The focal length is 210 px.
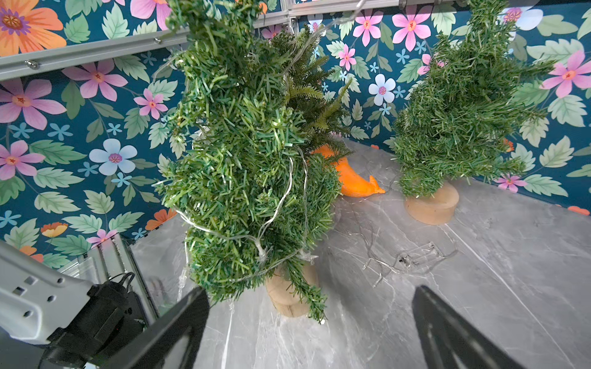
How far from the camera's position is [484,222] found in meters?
0.47

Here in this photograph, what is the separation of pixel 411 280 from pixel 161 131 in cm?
69.1

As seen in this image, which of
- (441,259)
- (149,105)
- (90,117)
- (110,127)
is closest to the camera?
(441,259)

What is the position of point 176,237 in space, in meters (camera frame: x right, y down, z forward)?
(-0.337, 0.142, 0.541)

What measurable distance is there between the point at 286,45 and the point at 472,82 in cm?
29.6

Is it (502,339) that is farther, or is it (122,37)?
(122,37)

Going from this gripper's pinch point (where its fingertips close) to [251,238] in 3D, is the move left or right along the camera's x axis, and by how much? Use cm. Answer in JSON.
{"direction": "left", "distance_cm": 5.2}

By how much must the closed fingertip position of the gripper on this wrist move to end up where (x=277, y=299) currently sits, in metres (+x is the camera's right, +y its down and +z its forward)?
(-0.045, 0.132, 0.243)

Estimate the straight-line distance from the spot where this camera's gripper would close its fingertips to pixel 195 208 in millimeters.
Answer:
129

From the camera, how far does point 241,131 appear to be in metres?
0.18

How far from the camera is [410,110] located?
0.35 metres

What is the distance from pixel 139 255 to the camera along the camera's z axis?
1.678ft

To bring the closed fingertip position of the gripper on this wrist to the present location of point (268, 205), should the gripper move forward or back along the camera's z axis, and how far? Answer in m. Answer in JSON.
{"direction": "forward", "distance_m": 0.099}

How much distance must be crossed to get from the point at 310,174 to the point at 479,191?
0.53m

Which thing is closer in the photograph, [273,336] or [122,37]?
[273,336]

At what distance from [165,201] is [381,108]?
0.66 m

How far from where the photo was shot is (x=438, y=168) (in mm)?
361

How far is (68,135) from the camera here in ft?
1.45

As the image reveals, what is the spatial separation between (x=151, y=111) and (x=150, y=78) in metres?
0.07

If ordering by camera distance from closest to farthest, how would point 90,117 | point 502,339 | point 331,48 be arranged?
point 502,339 → point 90,117 → point 331,48

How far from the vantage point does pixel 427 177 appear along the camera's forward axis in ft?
1.23

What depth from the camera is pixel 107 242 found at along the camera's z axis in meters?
0.55

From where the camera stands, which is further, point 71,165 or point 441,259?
point 71,165

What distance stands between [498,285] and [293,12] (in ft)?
2.83

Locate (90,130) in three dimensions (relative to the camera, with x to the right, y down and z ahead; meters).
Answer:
(-0.482, -0.104, 0.464)

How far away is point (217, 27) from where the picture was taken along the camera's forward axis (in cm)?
12.8

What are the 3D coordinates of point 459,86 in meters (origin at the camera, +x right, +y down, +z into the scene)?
(0.216, -0.122, 0.290)
